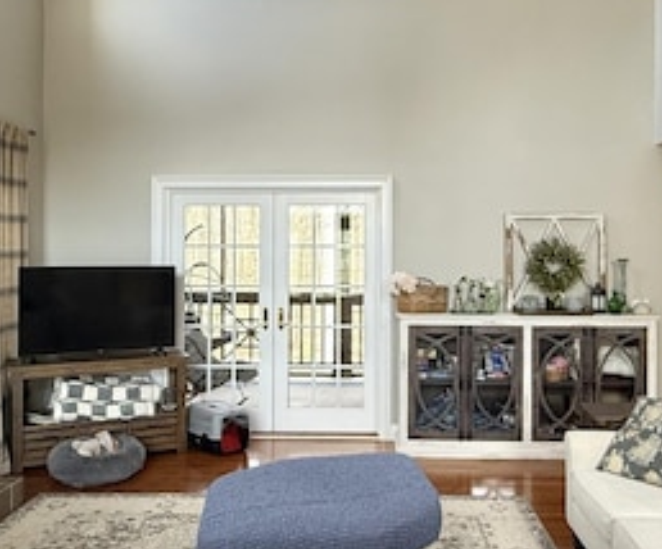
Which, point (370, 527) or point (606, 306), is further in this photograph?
point (606, 306)

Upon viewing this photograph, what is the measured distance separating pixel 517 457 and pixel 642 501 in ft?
7.78

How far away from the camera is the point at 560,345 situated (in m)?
5.63

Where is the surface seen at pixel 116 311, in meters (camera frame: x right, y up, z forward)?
(-1.49, -0.25, 5.40)

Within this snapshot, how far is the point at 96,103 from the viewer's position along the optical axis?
5772mm

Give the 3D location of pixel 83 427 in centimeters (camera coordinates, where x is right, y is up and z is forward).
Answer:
(-165, -101, 520)

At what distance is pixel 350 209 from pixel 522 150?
1343 millimetres

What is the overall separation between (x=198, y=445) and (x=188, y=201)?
70.2 inches

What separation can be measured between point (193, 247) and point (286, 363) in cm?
112

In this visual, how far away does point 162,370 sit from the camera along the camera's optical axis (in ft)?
18.0

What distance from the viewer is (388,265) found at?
5914 mm

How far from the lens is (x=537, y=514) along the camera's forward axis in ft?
14.5

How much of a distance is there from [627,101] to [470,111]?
115 cm

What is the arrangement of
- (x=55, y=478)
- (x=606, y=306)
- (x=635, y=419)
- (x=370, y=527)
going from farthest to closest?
(x=606, y=306), (x=55, y=478), (x=635, y=419), (x=370, y=527)

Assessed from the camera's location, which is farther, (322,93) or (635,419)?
(322,93)

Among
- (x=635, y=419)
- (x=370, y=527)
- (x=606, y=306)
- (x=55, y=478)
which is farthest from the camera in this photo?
(x=606, y=306)

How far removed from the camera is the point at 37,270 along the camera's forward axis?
5.11 m

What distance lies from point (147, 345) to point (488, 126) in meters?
2.95

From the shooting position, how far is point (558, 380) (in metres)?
5.64

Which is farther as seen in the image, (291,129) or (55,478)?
(291,129)

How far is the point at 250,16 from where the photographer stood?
577 cm

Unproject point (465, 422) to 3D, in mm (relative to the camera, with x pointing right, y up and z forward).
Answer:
(913, -1012, 5597)

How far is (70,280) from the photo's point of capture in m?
5.25
